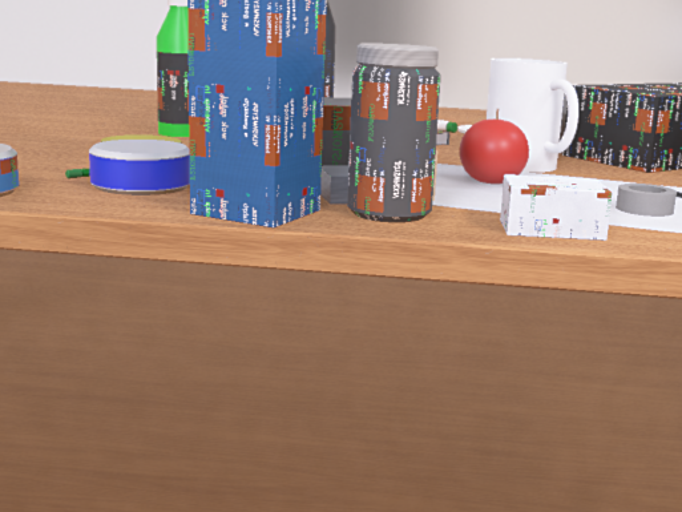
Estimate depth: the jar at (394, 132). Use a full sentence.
In camera coordinates, the jar at (394, 132) has a depth of 67.1 cm.

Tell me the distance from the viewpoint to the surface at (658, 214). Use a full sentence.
From where the picture was taken, the surface at (658, 214) is about 75.1 cm away.

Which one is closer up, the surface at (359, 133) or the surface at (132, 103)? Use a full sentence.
In the comparison between the surface at (359, 133) and the surface at (132, 103), the closer to the camera is the surface at (359, 133).

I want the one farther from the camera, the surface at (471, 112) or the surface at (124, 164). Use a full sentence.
Checking the surface at (471, 112) against the surface at (124, 164), the farther from the camera turns out to be the surface at (471, 112).

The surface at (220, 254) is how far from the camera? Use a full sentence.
Looking through the camera, the surface at (220, 254) is about 66.7 cm away.

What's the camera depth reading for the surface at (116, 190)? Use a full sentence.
In this image, the depth of the surface at (116, 190) is roughly 75.2 cm.

